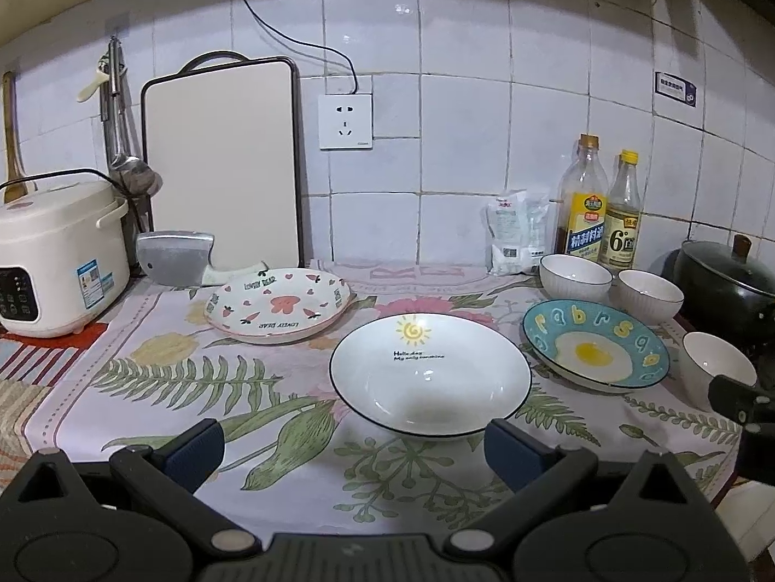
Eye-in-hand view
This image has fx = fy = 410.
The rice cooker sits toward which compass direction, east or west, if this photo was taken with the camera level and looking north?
West.
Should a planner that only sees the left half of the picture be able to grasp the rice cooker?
Yes.
